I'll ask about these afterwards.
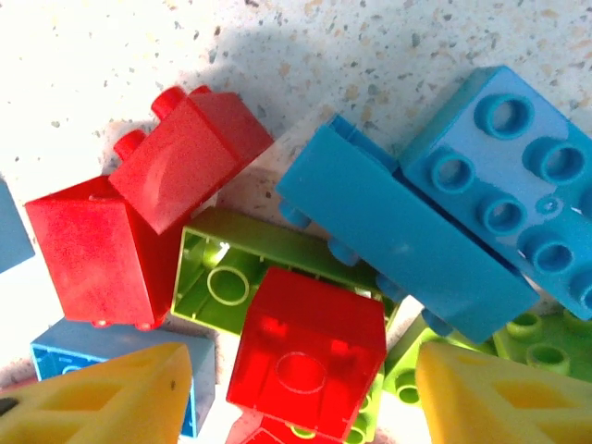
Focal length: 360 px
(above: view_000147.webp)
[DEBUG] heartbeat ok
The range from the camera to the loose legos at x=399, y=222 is 8 cm.
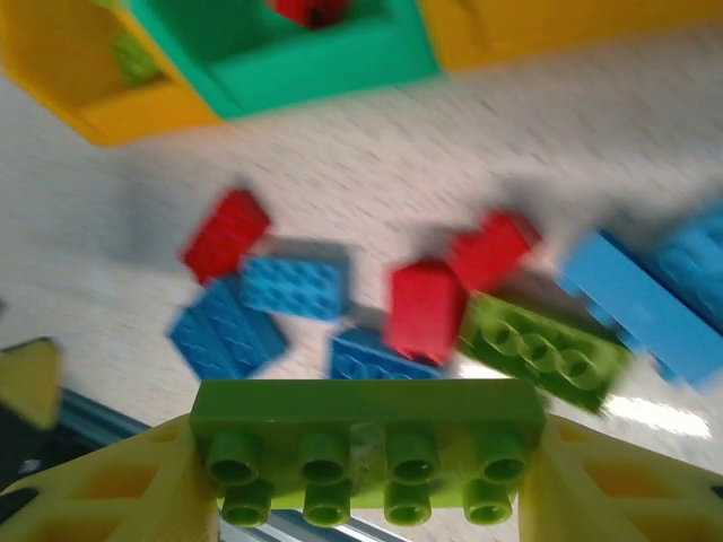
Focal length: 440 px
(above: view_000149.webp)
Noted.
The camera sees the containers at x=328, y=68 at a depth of 19 cm.
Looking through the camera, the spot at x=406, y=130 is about 22 cm away.
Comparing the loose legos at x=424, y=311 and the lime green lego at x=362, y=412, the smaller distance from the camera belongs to the lime green lego.
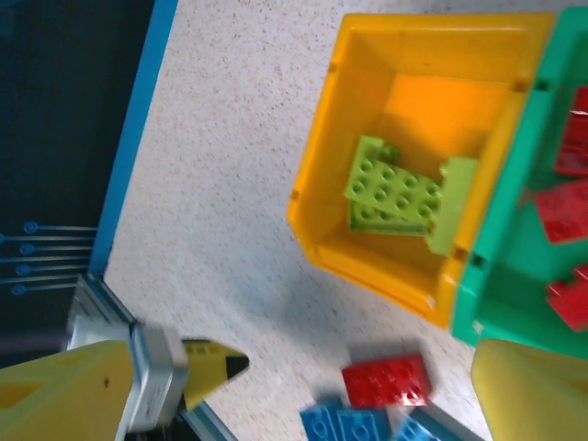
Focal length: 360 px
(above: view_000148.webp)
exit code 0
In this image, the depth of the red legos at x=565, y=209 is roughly 20 cm.
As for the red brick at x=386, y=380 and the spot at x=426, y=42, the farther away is the red brick at x=386, y=380.
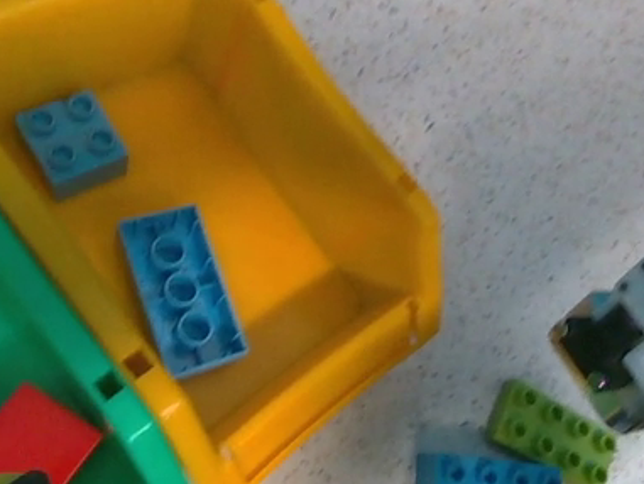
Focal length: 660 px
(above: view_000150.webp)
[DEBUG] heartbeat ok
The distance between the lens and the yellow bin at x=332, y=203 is 28 cm.
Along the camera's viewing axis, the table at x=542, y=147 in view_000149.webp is 19 cm out.
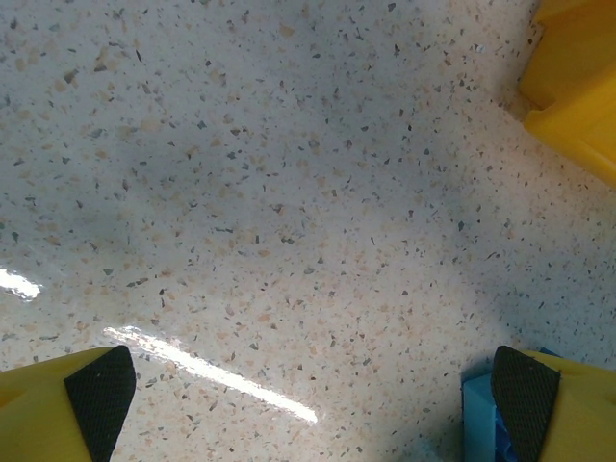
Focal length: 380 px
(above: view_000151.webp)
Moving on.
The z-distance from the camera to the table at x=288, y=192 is 14 cm.
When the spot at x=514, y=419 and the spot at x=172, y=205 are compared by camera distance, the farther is the spot at x=172, y=205.
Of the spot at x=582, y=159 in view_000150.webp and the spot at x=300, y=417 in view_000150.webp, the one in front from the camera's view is the spot at x=300, y=417 in view_000150.webp.
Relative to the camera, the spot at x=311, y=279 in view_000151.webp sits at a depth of 15 cm.
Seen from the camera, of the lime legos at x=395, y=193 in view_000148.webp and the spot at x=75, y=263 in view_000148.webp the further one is the spot at x=75, y=263 in view_000148.webp.
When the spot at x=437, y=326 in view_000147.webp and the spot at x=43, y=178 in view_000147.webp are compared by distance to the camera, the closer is the spot at x=437, y=326 in view_000147.webp.
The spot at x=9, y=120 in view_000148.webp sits 47 cm from the camera.
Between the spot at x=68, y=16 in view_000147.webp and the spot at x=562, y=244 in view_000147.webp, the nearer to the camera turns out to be the spot at x=562, y=244 in view_000147.webp.
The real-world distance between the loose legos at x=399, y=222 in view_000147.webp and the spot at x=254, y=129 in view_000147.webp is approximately 5 cm.
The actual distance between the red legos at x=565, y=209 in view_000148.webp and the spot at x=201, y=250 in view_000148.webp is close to 35 cm.
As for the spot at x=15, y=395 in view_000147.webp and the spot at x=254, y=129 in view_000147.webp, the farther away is the spot at x=254, y=129 in view_000147.webp.
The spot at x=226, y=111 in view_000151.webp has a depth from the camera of 13 cm.
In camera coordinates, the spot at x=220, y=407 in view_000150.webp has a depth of 27 cm.
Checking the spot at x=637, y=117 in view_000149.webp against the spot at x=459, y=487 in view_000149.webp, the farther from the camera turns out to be the spot at x=637, y=117 in view_000149.webp.
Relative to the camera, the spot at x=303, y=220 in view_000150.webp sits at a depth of 30 cm.
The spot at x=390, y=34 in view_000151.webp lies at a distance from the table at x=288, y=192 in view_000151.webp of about 7 cm.
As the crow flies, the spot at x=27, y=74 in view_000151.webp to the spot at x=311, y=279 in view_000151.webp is 11 cm.
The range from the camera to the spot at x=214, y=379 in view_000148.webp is 30 cm.
